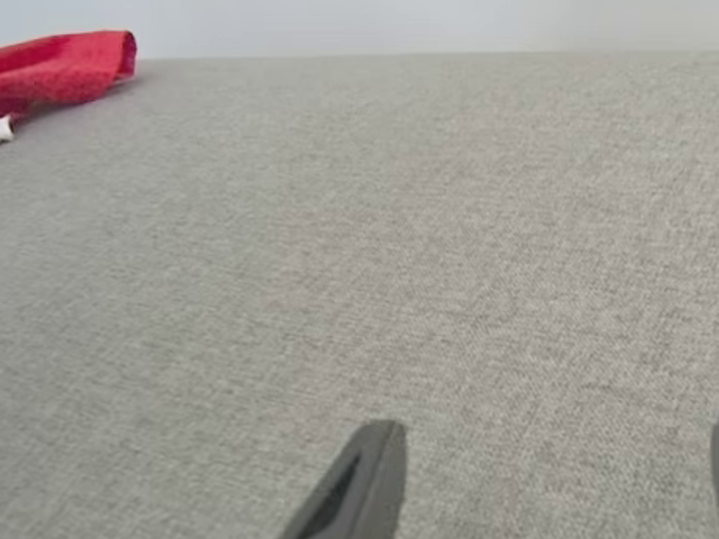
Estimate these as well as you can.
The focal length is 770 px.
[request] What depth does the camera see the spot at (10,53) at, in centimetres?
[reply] 40.9 cm.
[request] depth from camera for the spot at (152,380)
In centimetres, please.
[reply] 19.0 cm.
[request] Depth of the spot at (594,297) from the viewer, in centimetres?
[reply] 16.0 cm.
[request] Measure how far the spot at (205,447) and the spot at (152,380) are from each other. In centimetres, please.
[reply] 3.1 cm.
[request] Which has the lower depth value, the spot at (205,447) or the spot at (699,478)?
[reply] The spot at (699,478).
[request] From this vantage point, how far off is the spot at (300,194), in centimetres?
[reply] 24.2 cm.
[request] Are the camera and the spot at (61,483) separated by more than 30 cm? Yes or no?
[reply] No.
